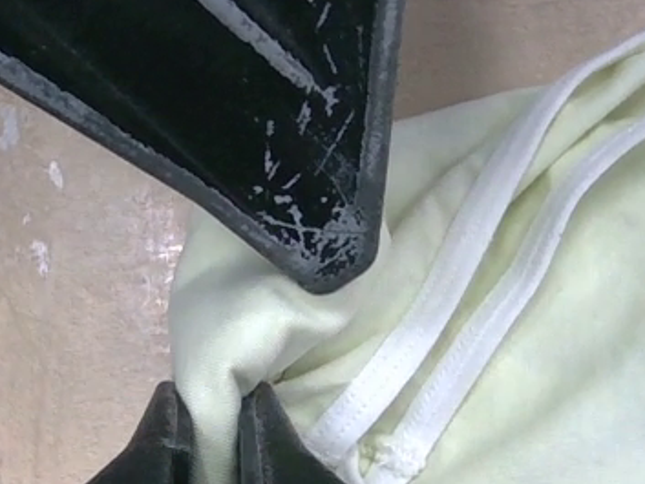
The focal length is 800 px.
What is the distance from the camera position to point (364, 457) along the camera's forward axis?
5.78 inches

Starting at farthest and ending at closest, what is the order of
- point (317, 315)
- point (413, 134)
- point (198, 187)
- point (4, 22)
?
point (413, 134) → point (317, 315) → point (198, 187) → point (4, 22)

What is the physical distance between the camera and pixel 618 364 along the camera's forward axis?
0.476ft

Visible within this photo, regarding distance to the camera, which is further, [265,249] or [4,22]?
[265,249]

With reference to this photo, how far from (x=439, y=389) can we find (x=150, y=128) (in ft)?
0.250

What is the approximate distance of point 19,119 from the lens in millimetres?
198

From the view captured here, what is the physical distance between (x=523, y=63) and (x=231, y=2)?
9.9 cm

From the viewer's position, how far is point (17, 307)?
182 millimetres

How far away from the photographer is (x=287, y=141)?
109 millimetres

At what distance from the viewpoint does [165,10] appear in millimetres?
95

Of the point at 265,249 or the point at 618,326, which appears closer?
the point at 265,249

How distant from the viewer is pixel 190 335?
14.6cm

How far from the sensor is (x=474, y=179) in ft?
0.533

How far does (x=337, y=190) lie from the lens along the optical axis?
0.377 ft

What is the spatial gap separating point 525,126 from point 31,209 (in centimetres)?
11.4

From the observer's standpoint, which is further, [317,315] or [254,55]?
[317,315]

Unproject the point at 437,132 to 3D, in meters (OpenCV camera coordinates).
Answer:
(0.023, -0.022, 0.171)

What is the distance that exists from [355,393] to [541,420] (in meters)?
0.033

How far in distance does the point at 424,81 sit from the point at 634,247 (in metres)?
0.058

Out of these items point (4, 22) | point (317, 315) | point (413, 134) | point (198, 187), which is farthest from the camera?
point (413, 134)

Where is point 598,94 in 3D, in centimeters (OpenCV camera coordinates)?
(5.2, -2.8, 16.3)

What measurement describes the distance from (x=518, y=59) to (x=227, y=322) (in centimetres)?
8.8

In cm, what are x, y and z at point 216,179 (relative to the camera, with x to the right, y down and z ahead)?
(-1.5, -0.9, 11.1)
